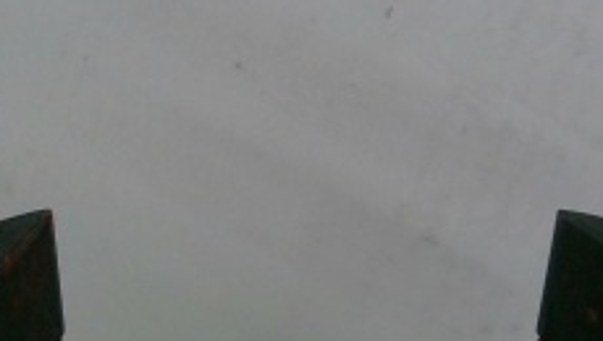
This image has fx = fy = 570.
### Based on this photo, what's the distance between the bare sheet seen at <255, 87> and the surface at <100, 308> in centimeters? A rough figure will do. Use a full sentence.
Taking depth into account, the bare sheet seen at <255, 87> and the surface at <100, 308> are 10 cm apart.

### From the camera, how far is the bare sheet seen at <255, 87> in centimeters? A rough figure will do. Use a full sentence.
The distance from the camera to the bare sheet seen at <255, 87> comes out to 20 cm.

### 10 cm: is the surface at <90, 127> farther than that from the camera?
yep

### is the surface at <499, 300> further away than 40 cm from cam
nope

